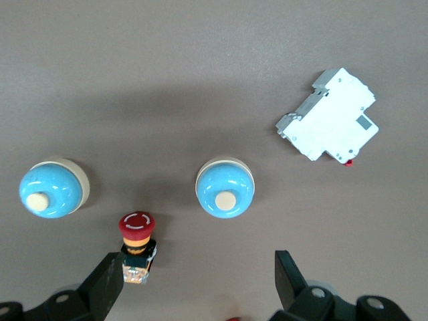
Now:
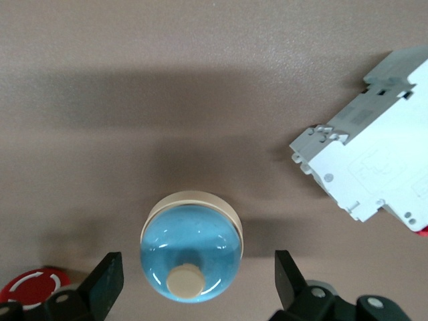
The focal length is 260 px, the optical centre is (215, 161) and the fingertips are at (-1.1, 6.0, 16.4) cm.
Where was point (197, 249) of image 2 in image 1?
[229, 185]
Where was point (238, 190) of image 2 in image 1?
[249, 154]
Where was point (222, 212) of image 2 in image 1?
[240, 166]
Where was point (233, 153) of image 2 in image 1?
[244, 132]
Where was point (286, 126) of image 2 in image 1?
[273, 114]
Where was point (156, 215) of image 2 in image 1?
[204, 171]
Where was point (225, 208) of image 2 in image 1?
[242, 164]
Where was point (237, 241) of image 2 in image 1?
[251, 181]
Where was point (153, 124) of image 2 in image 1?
[191, 121]
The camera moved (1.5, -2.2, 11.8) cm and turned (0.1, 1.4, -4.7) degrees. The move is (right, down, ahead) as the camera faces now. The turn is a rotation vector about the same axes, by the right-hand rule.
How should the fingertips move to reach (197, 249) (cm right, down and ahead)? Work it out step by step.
Same point in image 1: (229, 185)
Lens distortion: small
Corrected for the turn = (229, 185) rotated by (-0.1, -1.4, 4.7) degrees = (221, 186)
Shift in y = 186 - 249 = -63 px
Pixels from centre = 186 - 161 = 25 px
Depth = (focal length * move down - pixels from centre * move ahead) / shift = (260 * (-2.2) - 25 * 11.8) / (-63) = (-572 - 295) / (-63) = -867 / (-63) = 13.8 cm
Right of the camera = (x - centre x) * depth / focal length = (197 - 215) * 13.8 / 260 = -1.0 cm
Down from the camera = (y - centre y) * depth / focal length = (249 - 161) * 13.8 / 260 = 4.7 cm
Offset = (right, down, depth) - fingertips = (-1.0, 4.7, 13.8) - (-1.1, 6.0, 16.4) = (0.1, -1.3, -2.6) cm
Would closing now pinch that exact spot? maybe
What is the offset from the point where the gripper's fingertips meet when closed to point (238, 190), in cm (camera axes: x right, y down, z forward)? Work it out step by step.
Same point in image 1: (249, 154)
Lens distortion: small
Corrected for the turn = (249, 154) rotated by (-0.1, -1.4, 4.7) degrees = (243, 157)
Shift in y = 157 - 190 = -33 px
Pixels from centre = 157 - 161 = -4 px
Depth = (focal length * move down - pixels from centre * move ahead) / shift = (260 * (-2.2) - (-4) * 11.8) / (-33) = (-572 - (-47.2)) / (-33) = -524.8 / (-33) = 15.9 cm
Right of the camera = (x - centre x) * depth / focal length = (238 - 215) * 15.9 / 260 = 1.4 cm
Down from the camera = (y - centre y) * depth / focal length = (190 - 161) * 15.9 / 260 = 1.8 cm
Offset = (right, down, depth) - fingertips = (1.4, 1.8, 15.9) - (-1.1, 6.0, 16.4) = (2.5, -4.2, -0.5) cm
Would closing now pinch that exact spot? no
